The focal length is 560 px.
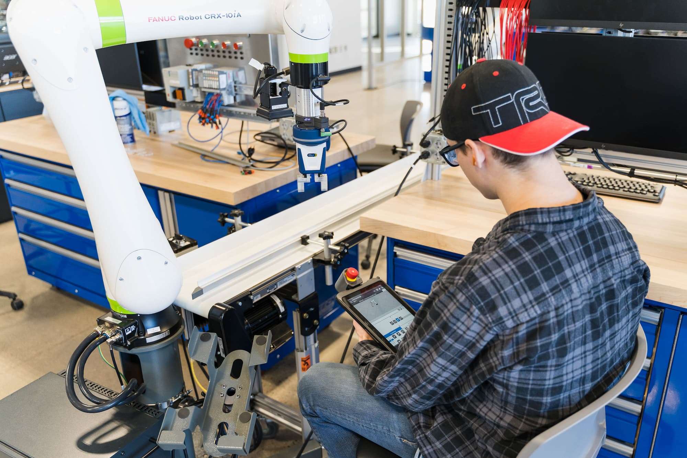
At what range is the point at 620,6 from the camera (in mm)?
1625

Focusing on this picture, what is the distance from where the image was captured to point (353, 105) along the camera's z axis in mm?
6672

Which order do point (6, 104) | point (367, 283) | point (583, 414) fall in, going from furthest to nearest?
point (6, 104) > point (367, 283) > point (583, 414)

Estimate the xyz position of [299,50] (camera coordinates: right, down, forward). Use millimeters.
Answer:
(-102, -417, 1304)

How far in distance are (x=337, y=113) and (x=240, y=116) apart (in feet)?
10.3

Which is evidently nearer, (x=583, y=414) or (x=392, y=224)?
(x=583, y=414)

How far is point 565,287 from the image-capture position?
3.21 feet

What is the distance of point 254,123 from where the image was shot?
115 inches

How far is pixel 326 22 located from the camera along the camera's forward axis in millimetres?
1302

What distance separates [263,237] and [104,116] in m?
0.69

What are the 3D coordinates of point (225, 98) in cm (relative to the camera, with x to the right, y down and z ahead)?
(-50, -55, 237)

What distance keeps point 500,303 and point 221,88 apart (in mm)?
1731

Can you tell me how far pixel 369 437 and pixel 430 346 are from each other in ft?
1.31

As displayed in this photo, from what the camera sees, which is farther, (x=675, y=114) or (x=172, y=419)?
(x=675, y=114)

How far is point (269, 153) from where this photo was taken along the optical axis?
2477 millimetres

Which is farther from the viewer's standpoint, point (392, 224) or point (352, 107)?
point (352, 107)

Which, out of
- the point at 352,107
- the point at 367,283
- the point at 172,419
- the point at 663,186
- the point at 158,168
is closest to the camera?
the point at 172,419

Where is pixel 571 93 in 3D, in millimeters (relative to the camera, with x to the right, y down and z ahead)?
(716, -426, 1752)

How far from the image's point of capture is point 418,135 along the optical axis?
17.7 feet

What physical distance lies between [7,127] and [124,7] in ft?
7.33

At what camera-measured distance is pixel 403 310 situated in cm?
144

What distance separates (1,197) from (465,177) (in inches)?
133

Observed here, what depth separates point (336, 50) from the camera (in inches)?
311
